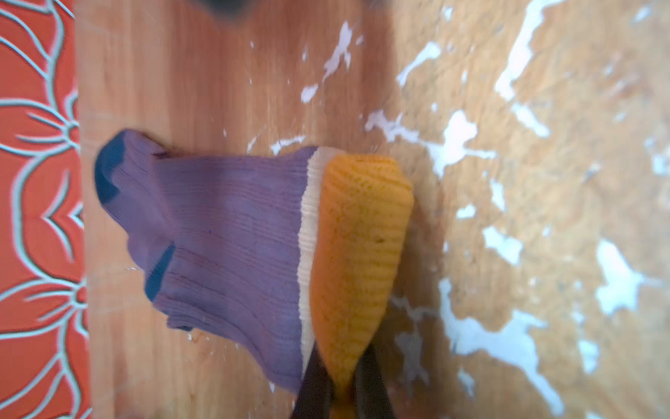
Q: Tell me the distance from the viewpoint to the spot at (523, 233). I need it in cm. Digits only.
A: 6.7
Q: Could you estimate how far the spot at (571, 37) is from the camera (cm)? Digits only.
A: 5.8
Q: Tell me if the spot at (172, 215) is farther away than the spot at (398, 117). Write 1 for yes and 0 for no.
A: 1
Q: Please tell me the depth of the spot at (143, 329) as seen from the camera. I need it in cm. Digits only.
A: 25.1
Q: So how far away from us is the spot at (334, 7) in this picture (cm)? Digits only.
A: 9.7
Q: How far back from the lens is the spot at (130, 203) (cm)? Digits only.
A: 22.0
